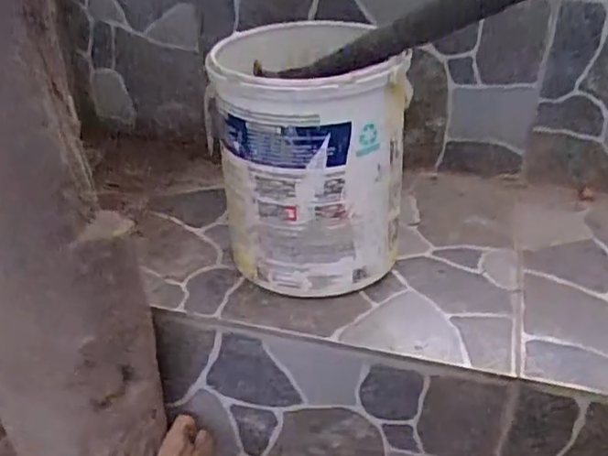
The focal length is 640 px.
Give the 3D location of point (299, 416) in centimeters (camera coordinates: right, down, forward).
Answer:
(-0.4, 17.3, 59.4)

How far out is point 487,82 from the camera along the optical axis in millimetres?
705

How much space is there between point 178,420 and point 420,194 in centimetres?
36.1

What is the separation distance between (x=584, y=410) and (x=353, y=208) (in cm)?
24.1

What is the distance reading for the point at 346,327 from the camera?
55.3 centimetres

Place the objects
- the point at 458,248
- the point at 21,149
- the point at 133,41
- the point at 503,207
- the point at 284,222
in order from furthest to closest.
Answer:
the point at 133,41
the point at 503,207
the point at 458,248
the point at 284,222
the point at 21,149

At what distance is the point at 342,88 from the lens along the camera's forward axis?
19.04 inches

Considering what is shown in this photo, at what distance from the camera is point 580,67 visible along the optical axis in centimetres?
68.4

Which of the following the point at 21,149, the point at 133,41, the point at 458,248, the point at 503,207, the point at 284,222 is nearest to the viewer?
the point at 21,149

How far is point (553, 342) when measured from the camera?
53.8cm

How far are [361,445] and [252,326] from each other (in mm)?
153

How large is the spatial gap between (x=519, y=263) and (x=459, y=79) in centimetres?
22.3

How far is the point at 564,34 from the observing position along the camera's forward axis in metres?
0.678

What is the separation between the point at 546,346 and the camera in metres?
0.534

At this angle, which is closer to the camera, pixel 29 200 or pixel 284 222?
pixel 29 200

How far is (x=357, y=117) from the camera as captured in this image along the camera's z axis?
505mm

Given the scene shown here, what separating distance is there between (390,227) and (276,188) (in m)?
0.122

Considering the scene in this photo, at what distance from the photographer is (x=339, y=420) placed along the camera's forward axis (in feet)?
1.912

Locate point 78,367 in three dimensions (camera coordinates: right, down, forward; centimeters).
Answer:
(-18.5, 11.4, 52.7)

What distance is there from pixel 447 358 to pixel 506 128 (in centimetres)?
33.4

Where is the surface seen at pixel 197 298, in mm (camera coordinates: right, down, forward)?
(-97, 64, 586)

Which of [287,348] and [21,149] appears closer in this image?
[21,149]

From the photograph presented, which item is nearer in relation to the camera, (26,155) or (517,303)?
(26,155)
